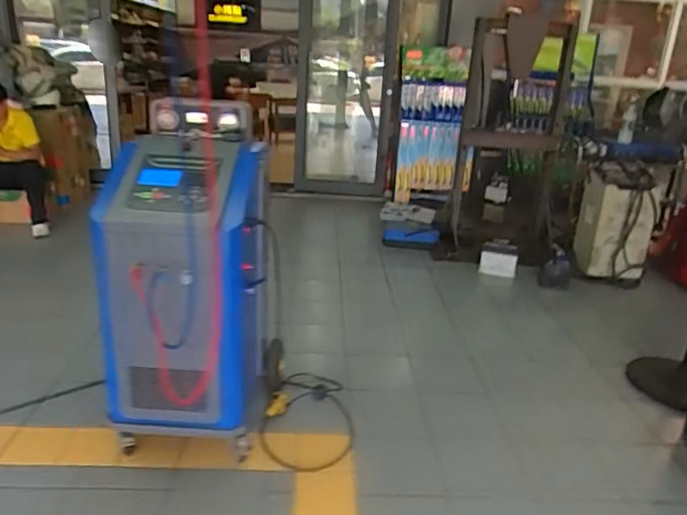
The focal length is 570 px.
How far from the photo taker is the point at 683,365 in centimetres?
241.7

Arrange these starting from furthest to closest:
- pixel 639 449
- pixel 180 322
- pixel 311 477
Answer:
pixel 639 449
pixel 311 477
pixel 180 322

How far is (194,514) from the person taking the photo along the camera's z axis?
1687 millimetres

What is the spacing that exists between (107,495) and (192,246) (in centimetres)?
82.5

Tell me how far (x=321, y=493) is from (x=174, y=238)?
910mm

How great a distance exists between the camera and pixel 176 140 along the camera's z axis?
171.4cm

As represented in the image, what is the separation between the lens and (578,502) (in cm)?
178.6

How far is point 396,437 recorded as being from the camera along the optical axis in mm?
2038

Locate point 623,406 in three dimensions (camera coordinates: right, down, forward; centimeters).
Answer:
(114.1, 60.7, 231.0)

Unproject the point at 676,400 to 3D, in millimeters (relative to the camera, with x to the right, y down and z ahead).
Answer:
(1345, 579, 2287)

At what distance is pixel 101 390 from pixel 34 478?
469 mm

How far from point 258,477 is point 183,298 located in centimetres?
63.3

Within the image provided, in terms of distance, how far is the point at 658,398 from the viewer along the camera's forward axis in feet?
7.781

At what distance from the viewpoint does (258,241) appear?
5.657 feet

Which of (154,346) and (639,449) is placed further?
(639,449)

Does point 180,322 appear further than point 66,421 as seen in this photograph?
No

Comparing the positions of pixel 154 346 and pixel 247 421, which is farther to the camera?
pixel 247 421

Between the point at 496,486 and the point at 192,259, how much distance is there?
1211mm

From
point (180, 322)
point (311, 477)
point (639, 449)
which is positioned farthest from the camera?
point (639, 449)

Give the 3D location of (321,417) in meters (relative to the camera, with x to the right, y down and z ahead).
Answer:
(-0.083, 0.595, 2.102)

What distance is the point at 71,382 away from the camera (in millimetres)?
2211

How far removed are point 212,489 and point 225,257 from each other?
0.728m

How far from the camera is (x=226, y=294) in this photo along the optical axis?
172.0cm
